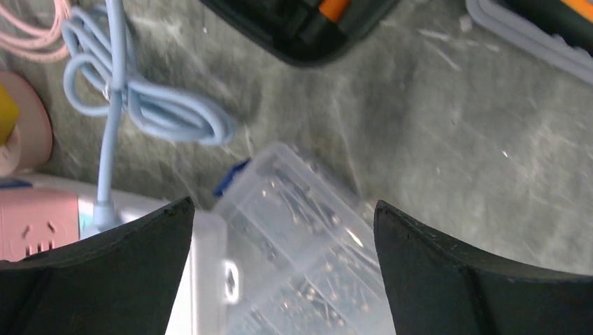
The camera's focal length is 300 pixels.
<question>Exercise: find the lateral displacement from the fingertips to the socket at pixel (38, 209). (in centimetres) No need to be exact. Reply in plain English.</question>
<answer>To line the gripper up with the socket at pixel (38, 209), it needs to move 17 cm left.</answer>
